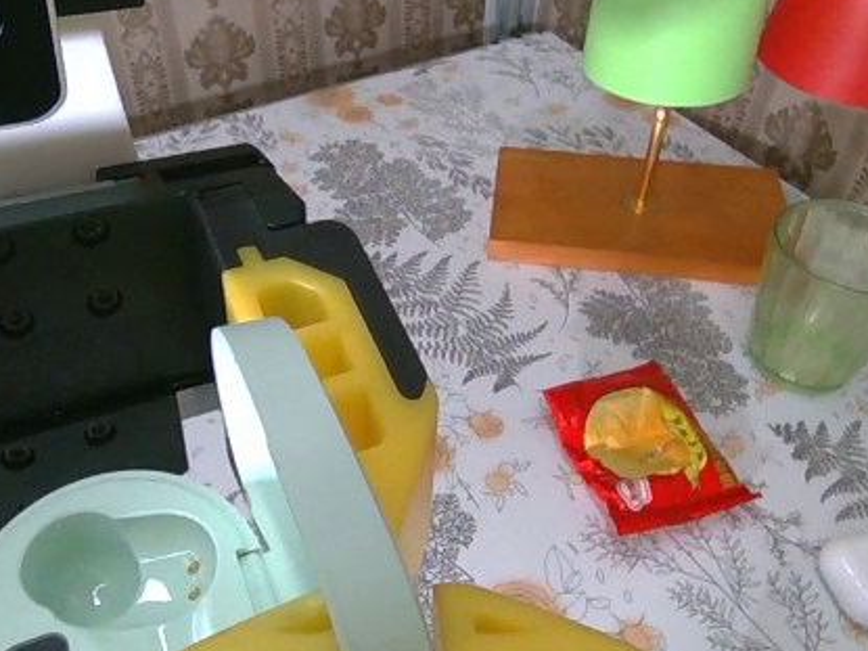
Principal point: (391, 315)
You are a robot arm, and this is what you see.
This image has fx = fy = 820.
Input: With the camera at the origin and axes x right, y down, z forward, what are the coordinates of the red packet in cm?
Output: (12.9, 6.2, 44.4)
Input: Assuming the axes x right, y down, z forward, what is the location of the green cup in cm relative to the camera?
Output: (22.6, -1.3, 41.9)
